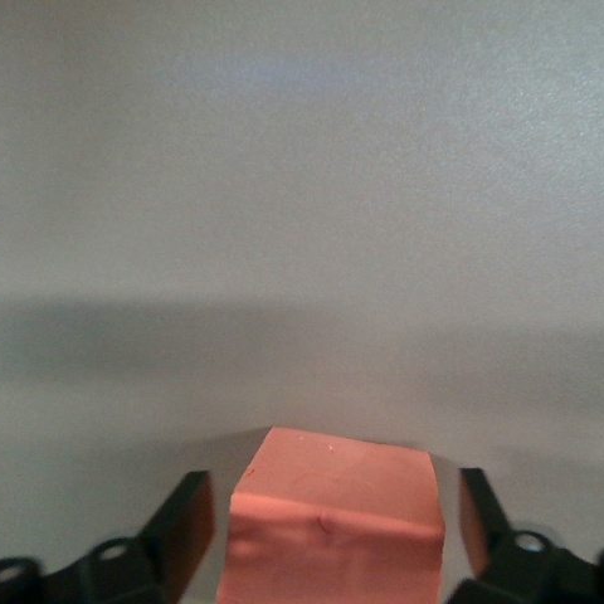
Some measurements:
Query: How much do the fingers need to go left or right to get in line with the orange cube near x=339, y=505 (cm)?
Result: Right by 0.2 centimetres.
Query: Give me the range from the camera to the orange cube near x=339, y=505.
a: 13.9 centimetres
b: 30.0 centimetres
Result: a
